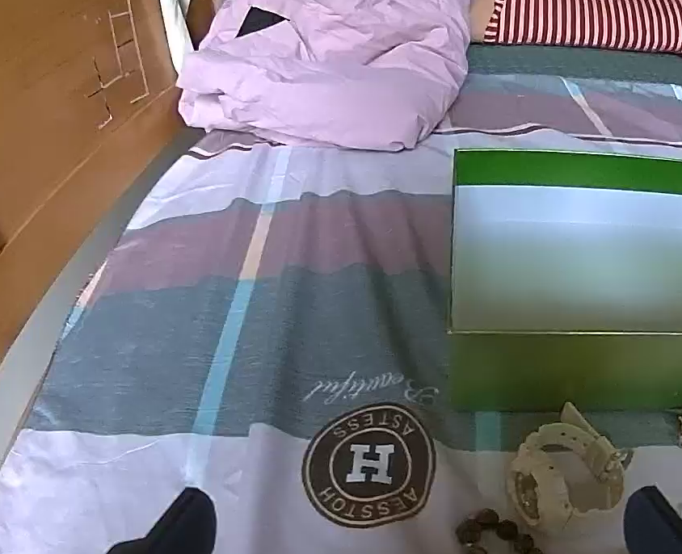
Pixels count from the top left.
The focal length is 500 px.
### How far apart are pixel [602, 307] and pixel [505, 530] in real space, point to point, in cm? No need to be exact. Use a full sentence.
Pixel [505, 530] lies at a distance from pixel [602, 307] of about 18 centimetres.

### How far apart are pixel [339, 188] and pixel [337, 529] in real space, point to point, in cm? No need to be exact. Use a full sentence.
Pixel [337, 529] lies at a distance from pixel [339, 188] of about 35 centimetres.

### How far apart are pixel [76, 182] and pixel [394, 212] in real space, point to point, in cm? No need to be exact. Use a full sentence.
Pixel [394, 212] lies at a distance from pixel [76, 182] of about 34 centimetres.

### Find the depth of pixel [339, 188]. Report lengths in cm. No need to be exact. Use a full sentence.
Pixel [339, 188] is at a depth of 51 centimetres.

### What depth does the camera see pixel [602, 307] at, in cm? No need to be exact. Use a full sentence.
Pixel [602, 307] is at a depth of 32 centimetres.

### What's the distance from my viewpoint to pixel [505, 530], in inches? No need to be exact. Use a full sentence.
Pixel [505, 530] is at a depth of 9 inches.

